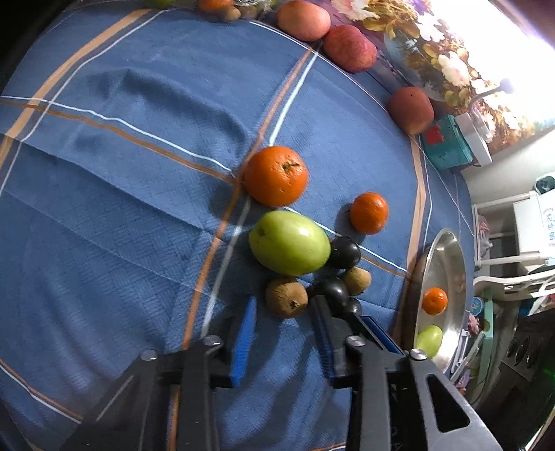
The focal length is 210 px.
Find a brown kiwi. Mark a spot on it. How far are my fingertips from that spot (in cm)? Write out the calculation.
Where the fingertips would meet: pixel (280, 299), depth ≈ 13.1 cm
Brown kiwi: pixel (286, 298), depth ≈ 12.2 cm
Ahead = object depth − fingertip depth = 12.2 − 13.1 = -0.9 cm
Right of the fingertips ≈ 0.4 cm
Down from the fingertips ≈ -0.3 cm
Total distance = √(ahead² + right² + down²) = √((-0.9)² + 0.4² + (-0.3)²) = 1.0 cm
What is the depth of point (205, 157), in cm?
12.4
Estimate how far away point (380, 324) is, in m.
0.186
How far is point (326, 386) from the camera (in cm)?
15.1
